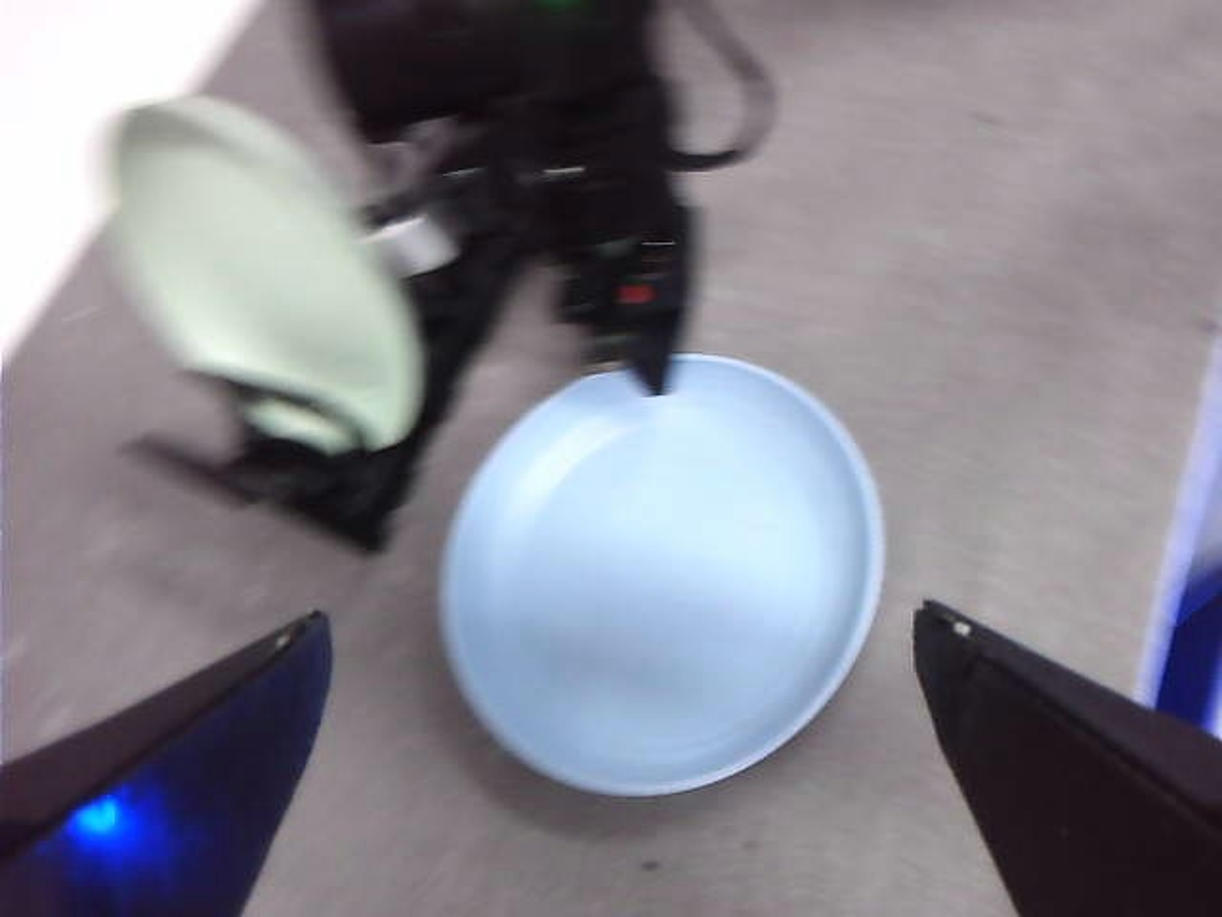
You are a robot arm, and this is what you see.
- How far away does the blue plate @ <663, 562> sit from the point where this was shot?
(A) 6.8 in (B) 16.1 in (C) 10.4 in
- B
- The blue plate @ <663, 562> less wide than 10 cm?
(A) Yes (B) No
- B
